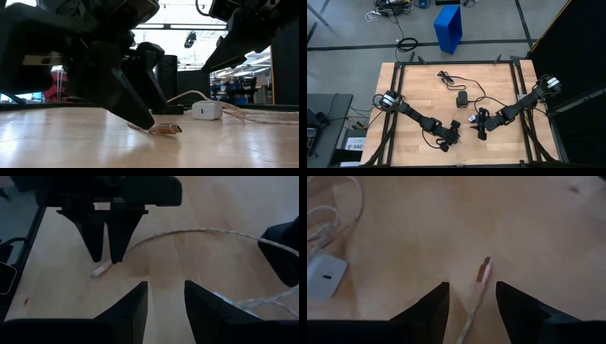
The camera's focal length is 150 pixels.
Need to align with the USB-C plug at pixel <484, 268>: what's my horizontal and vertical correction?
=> Move 0.014 m to the right and 0.004 m up.
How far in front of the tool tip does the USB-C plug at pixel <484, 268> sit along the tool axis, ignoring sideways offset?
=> About 0.027 m, forward only.
